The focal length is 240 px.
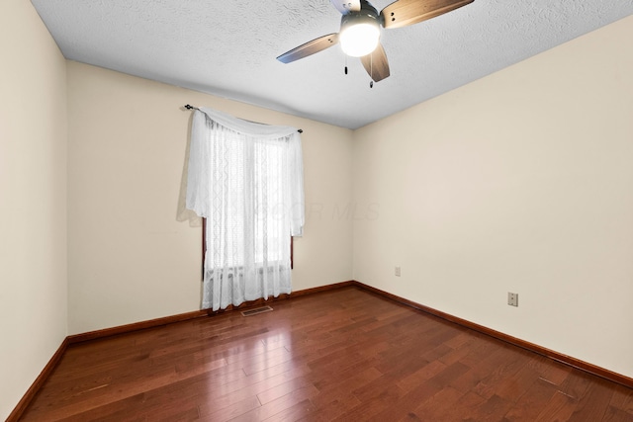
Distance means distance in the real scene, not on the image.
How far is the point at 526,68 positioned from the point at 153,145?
3.53 metres

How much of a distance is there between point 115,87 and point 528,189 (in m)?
3.85

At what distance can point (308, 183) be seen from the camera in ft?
11.6

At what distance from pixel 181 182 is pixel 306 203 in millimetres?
1596

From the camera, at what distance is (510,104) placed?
2.21 m

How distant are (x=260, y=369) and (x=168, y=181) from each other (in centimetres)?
200

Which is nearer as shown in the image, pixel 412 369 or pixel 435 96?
pixel 412 369

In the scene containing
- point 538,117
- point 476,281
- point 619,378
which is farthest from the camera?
point 476,281

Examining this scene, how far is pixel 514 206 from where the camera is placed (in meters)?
2.18

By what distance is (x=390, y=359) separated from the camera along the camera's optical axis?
1957 mm

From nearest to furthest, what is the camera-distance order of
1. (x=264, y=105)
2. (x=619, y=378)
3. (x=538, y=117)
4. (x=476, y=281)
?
(x=619, y=378) < (x=538, y=117) < (x=476, y=281) < (x=264, y=105)

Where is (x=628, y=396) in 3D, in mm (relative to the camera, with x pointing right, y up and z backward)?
(1985, -1183, -1550)

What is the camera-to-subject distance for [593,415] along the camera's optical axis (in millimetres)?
1411

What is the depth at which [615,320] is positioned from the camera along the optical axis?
5.56 ft

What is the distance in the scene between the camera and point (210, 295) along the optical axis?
2740 millimetres

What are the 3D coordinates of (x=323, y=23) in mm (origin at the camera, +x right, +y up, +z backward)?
(52, 1305, -1691)

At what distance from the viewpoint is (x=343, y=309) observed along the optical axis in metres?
2.95

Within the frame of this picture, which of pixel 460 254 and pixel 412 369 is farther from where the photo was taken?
pixel 460 254

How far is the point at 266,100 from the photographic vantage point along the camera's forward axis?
291 cm

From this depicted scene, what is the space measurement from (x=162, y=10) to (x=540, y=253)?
3.35 metres

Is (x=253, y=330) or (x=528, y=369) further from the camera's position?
(x=253, y=330)

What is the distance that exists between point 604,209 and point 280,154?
301 centimetres

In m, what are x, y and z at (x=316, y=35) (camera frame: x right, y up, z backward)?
(0.00, 1.32, -1.82)
